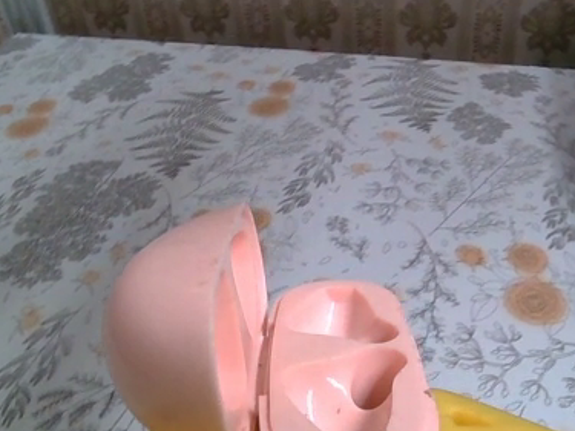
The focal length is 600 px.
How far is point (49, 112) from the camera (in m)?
0.607
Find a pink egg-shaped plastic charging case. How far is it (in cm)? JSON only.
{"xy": [339, 410], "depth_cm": 7.2}
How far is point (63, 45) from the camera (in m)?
0.743
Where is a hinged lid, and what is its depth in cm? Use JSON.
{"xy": [186, 325], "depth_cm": 6.3}
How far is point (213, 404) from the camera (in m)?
0.061
